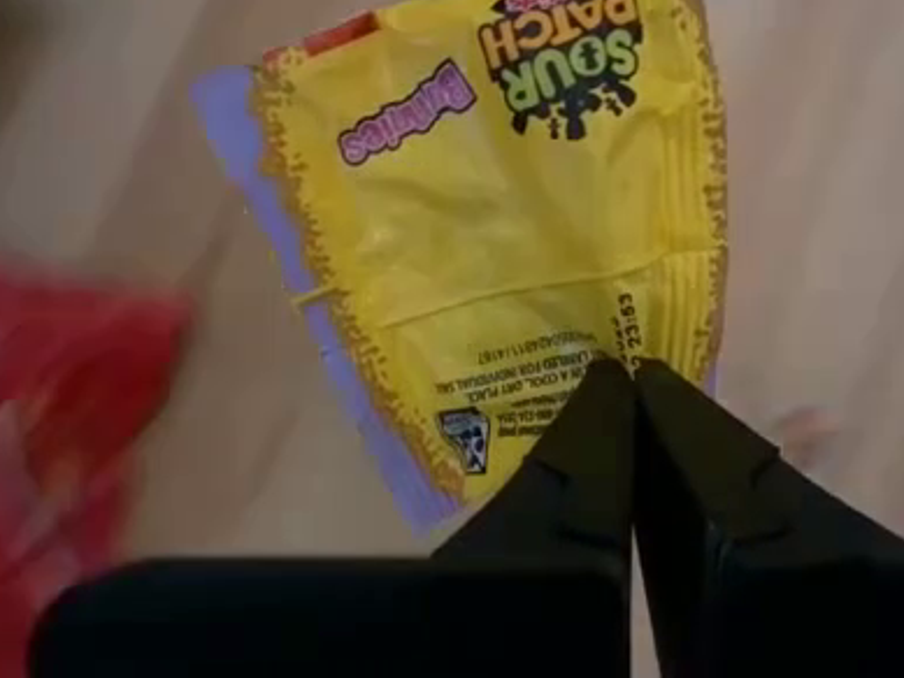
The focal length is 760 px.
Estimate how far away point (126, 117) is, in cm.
15.7
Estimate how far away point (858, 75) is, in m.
0.190
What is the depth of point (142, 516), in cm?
15.4
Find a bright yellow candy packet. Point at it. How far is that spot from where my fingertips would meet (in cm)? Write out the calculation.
Where the fingertips would meet: at (616, 398), depth ≈ 11.0 cm
Bright yellow candy packet: at (493, 168), depth ≈ 10.9 cm
Forward = object depth - fingertip depth = 10.9 - 11.0 = -0.1 cm
Right of the fingertips ≈ -1.8 cm
Down from the fingertips ≈ -3.3 cm
Distance = √(forward² + right² + down²) = √((-0.1)² + (-1.8)² + (-3.3)²) = 3.8 cm
